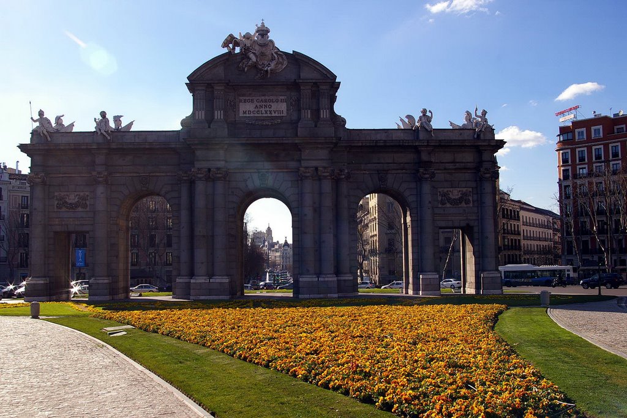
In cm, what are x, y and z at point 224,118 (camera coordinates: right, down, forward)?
(-663, -674, 4412)

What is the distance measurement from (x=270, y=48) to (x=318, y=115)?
6112mm

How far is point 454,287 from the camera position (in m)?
57.4

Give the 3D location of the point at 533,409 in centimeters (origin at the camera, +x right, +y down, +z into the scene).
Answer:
(467, 426, 1263)

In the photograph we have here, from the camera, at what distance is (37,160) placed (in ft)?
149

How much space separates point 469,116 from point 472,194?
6.32 m

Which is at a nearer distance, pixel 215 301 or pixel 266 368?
pixel 266 368

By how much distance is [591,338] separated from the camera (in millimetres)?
21312

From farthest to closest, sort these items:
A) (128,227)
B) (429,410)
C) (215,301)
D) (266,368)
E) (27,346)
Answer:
(128,227) > (215,301) > (27,346) > (266,368) > (429,410)

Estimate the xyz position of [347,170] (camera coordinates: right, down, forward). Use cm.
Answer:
(257, -291, 4481)

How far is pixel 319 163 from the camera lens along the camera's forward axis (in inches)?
1725

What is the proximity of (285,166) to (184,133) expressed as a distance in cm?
804

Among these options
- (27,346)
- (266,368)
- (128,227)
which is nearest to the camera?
(266,368)

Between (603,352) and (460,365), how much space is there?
526cm

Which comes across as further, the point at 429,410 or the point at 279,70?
the point at 279,70

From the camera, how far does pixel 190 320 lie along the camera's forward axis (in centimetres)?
2839

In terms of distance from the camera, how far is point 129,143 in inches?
1758

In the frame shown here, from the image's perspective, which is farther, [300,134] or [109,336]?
[300,134]

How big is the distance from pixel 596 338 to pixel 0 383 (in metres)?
19.6

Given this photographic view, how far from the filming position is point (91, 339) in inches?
967

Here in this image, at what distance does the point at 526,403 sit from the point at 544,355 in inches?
233

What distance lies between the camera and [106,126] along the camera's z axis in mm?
45719

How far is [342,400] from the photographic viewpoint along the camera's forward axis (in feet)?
46.5
